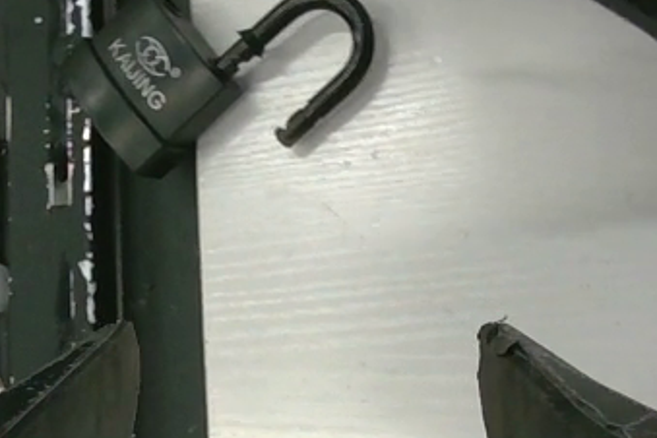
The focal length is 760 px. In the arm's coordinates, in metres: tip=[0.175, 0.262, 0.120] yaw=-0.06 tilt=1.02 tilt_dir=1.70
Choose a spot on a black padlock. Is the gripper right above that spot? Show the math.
Black padlock: at (148, 80)
Going straight down, the gripper lands at: (406, 335)
Offset right in the image ~ -0.088 m
Offset up in the image ~ 0.091 m
Image right, in the arm's axes = (cos(yaw), sin(yaw)) = (cos(-0.06), sin(-0.06)) = (0.998, -0.060)
Image up, in the arm's axes = (-sin(yaw), cos(yaw)) = (0.060, 0.998)
Move = offset right * image right + offset up * image up = -0.088 * (0.998, -0.060) + 0.091 * (0.060, 0.998) = (-0.082, 0.096) m
Target = tip + move = (0.175, 0.262) + (-0.082, 0.096) = (0.093, 0.358) m
Length of the move = sqrt((-0.082)**2 + 0.096**2) = 0.126 m
Lined up (within 0.02 m)? 0.126 >= 0.02, so no
